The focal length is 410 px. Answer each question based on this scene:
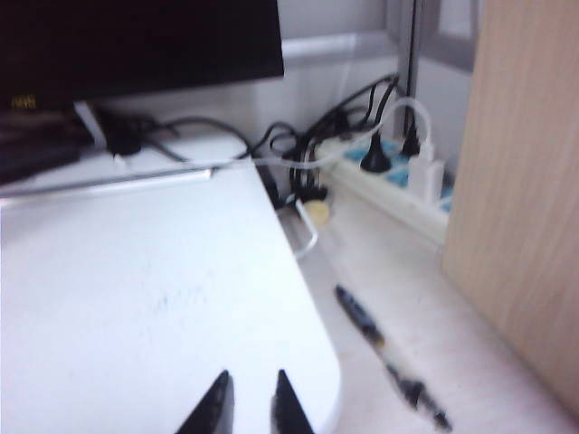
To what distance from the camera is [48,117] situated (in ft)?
1.635

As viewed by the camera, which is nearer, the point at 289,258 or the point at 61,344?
the point at 61,344

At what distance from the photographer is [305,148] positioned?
0.561 m

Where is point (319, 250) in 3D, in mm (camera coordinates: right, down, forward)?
(25, 35, 416)

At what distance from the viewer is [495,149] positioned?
0.893 ft

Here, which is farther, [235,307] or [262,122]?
[262,122]

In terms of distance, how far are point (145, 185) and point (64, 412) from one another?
26.1cm

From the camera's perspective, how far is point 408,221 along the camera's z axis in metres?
0.428

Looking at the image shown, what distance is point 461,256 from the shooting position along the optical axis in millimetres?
335

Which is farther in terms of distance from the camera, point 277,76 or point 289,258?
point 277,76

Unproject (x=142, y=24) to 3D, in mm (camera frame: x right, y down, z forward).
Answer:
(-148, -185, 402)

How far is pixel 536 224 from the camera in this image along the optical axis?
0.247m

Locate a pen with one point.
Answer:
[389, 362]

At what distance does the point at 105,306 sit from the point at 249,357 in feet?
0.372

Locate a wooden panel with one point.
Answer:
[525,181]

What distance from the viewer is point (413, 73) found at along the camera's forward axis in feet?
1.949

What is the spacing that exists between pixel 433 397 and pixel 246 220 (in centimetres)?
19.9

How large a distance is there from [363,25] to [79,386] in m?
0.547

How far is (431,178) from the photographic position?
0.400 meters
